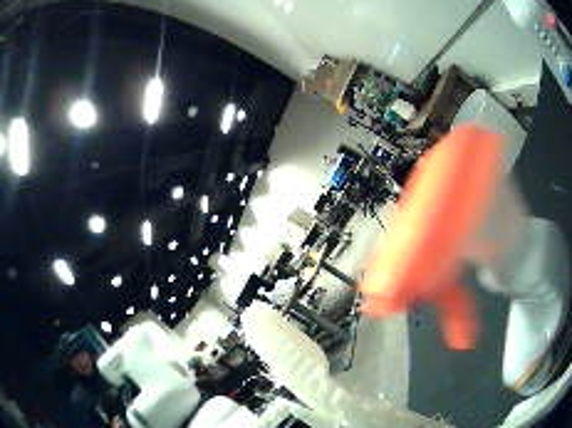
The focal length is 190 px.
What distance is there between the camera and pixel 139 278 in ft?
13.95

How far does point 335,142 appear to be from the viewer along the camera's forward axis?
5.43m

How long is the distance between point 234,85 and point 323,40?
3.21 meters

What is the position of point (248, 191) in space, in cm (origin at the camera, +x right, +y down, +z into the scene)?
(-145.7, -87.6, 723.2)

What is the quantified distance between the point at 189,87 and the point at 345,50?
2.99 metres

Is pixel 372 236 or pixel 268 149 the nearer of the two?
pixel 372 236

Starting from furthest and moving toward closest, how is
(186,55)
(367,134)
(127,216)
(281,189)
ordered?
1. (281,189)
2. (367,134)
3. (127,216)
4. (186,55)

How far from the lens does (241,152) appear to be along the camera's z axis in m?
5.45

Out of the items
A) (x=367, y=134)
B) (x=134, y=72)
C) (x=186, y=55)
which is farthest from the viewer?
(x=367, y=134)

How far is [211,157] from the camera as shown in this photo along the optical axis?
14.335ft

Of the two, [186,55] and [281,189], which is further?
[281,189]

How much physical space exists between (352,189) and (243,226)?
473.7 centimetres

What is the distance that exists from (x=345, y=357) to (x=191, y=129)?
4.58m

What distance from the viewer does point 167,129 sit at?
117.57 inches

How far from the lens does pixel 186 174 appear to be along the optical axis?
13.656 feet

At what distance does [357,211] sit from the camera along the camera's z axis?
498.8 cm

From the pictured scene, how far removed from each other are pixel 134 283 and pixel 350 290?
5.51m

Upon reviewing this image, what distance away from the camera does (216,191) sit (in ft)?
18.42

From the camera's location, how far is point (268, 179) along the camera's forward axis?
677.5 centimetres

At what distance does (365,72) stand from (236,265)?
7726 millimetres

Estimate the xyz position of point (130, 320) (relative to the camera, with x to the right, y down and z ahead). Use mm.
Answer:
(-5017, 3547, 4330)

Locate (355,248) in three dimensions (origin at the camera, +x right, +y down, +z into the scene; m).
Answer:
(1.350, 0.676, 3.508)

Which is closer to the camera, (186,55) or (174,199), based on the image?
(186,55)
